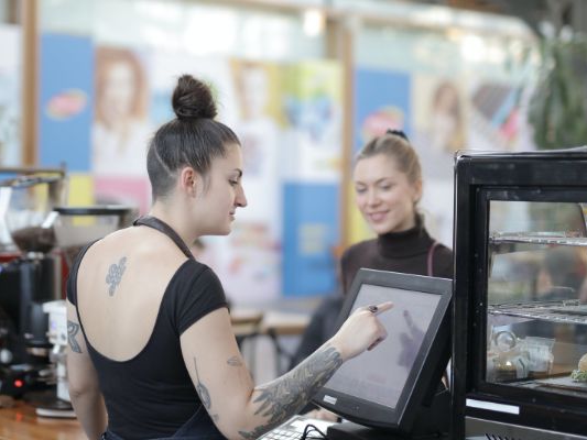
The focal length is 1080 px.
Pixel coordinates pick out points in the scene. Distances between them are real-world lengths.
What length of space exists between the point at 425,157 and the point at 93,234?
8.72m

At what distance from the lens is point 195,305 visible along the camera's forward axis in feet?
7.01

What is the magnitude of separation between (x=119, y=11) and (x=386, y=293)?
25.4ft

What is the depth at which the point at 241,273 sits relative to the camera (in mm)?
10792

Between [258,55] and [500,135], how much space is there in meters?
3.27

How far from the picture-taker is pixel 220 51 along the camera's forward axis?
1059 cm

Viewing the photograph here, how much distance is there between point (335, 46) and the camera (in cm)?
1147

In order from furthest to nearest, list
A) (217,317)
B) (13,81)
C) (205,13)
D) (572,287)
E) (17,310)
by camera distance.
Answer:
(205,13)
(13,81)
(17,310)
(572,287)
(217,317)

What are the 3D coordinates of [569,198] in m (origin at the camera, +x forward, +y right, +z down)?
(2.21, 0.56, -0.04)

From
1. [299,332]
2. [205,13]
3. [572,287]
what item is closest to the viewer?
[572,287]

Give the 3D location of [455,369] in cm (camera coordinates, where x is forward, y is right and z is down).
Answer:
(237, 36, 33)

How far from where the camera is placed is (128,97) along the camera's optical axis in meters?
9.83

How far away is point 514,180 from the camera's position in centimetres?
229

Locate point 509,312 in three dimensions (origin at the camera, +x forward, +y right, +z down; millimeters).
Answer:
(2338, 467, 201)

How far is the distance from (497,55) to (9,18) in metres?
5.99

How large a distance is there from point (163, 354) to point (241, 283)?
8606mm

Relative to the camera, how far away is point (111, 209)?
3.70 meters

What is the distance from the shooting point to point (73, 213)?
3.59 metres

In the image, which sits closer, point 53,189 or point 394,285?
point 394,285

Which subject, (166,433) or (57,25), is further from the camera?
(57,25)

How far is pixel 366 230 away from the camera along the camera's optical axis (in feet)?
38.2

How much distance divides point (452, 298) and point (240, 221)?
8.38 meters

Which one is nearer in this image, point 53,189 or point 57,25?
point 53,189
